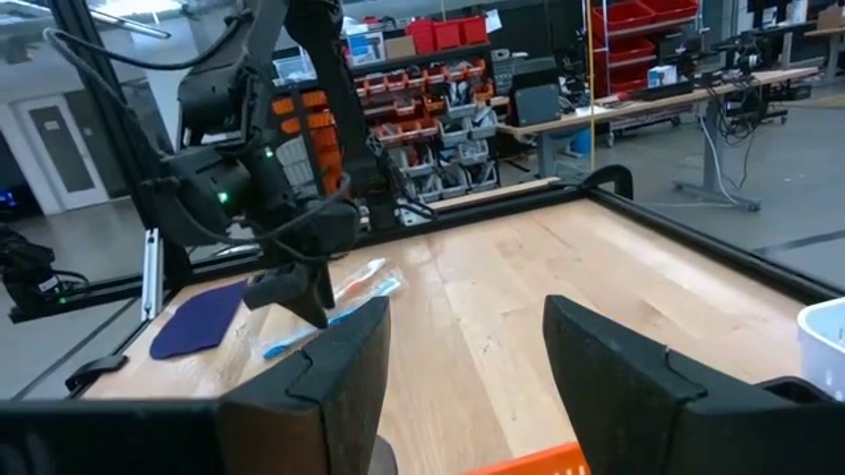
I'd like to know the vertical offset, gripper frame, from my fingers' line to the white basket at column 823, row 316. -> Estimate: 7.0 cm down.
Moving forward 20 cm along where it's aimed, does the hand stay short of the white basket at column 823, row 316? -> No.
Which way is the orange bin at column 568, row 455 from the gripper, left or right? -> Right, I think.
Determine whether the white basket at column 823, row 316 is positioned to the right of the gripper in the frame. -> Yes.
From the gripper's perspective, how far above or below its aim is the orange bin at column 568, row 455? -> Go 12.7 cm down.
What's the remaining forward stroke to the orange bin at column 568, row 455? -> Around 7.1 cm to go.
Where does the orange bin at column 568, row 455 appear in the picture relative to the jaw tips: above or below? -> In the picture, the orange bin at column 568, row 455 is below the jaw tips.
